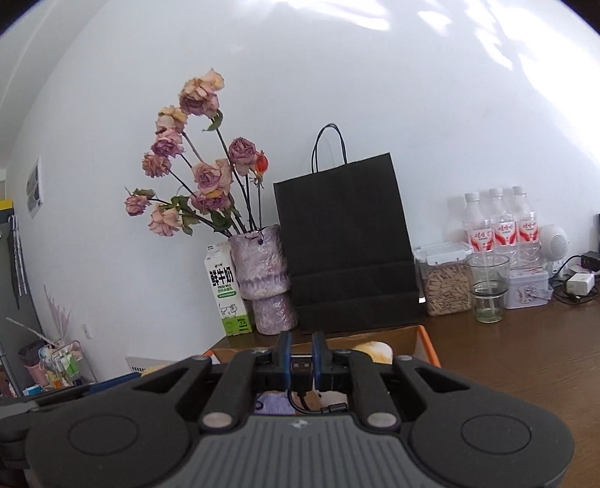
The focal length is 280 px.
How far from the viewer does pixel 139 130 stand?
2.628 ft

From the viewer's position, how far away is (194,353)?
88.3 cm

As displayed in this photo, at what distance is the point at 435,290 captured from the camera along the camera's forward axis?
49.0 cm

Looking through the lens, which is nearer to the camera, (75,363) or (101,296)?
(101,296)

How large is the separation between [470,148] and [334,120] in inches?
12.49

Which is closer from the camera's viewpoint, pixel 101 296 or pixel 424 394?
pixel 424 394

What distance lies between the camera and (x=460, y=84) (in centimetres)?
49.1

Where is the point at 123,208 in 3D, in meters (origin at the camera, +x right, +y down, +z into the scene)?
(-0.650, -0.146, 0.882)

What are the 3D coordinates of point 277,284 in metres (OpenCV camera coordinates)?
(-0.049, 0.088, 0.607)

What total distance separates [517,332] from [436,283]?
7.39 inches

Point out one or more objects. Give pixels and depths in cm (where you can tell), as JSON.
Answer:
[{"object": "small black USB plug", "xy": [300, 364]}, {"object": "brown wooden bench", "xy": [527, 360], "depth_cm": 26.5}, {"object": "black paper bag", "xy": [346, 247], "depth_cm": 54.1}]

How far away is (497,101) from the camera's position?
0.47 meters

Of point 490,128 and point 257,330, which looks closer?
point 490,128

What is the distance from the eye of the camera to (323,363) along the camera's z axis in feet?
0.31

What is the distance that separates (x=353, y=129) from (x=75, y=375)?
1.81 meters

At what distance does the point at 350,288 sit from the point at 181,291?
57.6cm

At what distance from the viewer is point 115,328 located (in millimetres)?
1044

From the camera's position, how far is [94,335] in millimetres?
1147
